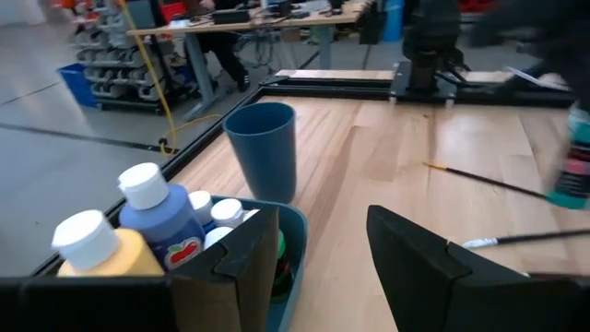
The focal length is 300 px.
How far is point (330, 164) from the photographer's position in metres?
0.47

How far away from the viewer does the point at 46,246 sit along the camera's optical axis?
63.19 inches

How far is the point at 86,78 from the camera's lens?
3009 millimetres

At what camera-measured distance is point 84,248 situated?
0.16 metres

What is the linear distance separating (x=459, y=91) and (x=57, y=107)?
13.679ft

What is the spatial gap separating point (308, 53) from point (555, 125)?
10.816 ft

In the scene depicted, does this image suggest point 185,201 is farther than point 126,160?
No

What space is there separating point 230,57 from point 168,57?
0.62 meters

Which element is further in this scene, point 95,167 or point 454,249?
point 95,167

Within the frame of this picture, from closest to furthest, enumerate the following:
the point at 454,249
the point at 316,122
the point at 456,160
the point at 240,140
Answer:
the point at 454,249
the point at 240,140
the point at 456,160
the point at 316,122

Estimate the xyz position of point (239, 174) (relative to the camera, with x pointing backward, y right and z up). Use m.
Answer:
(-0.479, -0.093, -0.010)

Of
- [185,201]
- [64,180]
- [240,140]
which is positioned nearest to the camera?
[185,201]

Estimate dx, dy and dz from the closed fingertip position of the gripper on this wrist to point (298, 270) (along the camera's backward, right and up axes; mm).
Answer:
(-147, -9, -69)

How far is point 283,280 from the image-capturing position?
27.1 centimetres

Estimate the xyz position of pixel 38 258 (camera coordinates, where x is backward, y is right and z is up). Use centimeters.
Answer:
(-154.1, -135.3, -47.0)

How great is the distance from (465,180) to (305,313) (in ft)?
0.92

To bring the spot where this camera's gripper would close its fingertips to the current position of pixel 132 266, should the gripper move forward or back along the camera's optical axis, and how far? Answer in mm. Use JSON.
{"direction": "forward", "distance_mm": 68}

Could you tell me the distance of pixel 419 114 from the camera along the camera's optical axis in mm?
566

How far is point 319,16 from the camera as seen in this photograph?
1.84 metres

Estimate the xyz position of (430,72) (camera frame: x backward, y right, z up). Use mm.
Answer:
(-577, 259, 187)

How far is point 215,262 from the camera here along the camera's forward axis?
2.58 inches

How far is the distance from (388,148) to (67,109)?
3.94 meters

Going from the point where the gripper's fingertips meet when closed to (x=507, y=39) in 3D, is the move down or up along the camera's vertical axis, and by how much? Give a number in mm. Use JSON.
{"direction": "up", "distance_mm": 124}

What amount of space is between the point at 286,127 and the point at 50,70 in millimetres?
5096

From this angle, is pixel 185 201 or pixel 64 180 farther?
pixel 64 180

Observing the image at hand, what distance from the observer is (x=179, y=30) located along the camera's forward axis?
2.16 meters

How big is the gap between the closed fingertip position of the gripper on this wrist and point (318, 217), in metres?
0.28
